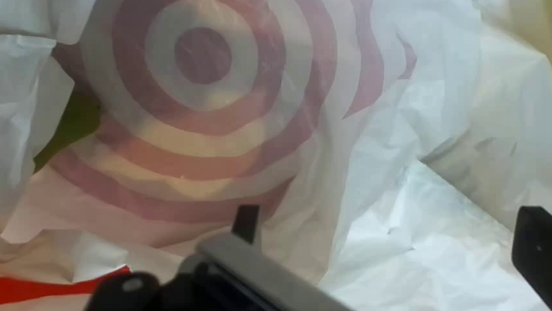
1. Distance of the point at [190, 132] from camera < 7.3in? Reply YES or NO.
NO
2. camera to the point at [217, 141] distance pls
~15.6in
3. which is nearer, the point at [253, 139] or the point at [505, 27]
the point at [505, 27]
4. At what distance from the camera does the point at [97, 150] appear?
~15.2in
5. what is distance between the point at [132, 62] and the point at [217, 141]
~3.5in
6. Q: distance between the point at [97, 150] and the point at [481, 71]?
~11.4in
